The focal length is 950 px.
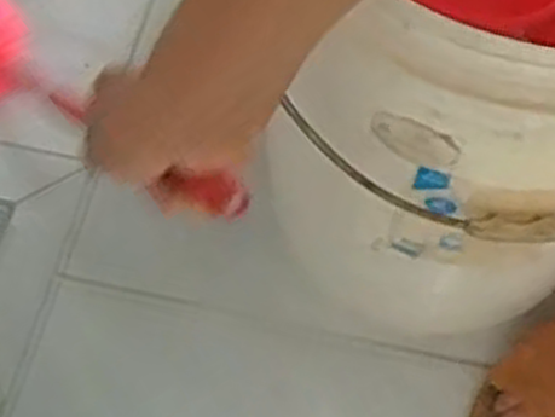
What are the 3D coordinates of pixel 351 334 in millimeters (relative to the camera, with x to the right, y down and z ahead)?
(56, 96, 729)

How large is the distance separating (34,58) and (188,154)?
44.0 centimetres

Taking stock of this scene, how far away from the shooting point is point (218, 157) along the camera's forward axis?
16.56 inches

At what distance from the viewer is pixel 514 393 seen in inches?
26.64

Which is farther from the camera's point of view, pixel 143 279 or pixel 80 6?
pixel 80 6

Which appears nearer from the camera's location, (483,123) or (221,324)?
(483,123)

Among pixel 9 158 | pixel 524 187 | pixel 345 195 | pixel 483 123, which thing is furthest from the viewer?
pixel 9 158

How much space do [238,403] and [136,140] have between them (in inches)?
13.30

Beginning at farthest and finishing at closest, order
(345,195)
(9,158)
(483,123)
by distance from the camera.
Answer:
(9,158) → (345,195) → (483,123)

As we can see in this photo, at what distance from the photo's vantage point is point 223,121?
15.88 inches

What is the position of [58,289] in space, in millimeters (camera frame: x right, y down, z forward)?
(-167, 62, 728)

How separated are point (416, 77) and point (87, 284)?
38.3 centimetres

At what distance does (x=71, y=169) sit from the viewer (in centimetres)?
79.0

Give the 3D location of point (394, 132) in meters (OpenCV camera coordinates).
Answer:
(0.061, -0.040, 0.496)

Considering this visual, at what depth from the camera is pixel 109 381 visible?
2.328 ft

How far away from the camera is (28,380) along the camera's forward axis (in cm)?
69.9

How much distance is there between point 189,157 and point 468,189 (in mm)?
168

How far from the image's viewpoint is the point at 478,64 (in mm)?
416

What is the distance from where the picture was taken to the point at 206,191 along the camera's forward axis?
43.5 cm

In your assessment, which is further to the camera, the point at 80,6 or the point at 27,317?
the point at 80,6

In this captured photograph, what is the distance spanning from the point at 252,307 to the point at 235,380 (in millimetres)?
58

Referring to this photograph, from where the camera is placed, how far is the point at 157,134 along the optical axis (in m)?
0.42

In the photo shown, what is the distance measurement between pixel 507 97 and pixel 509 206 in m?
0.12
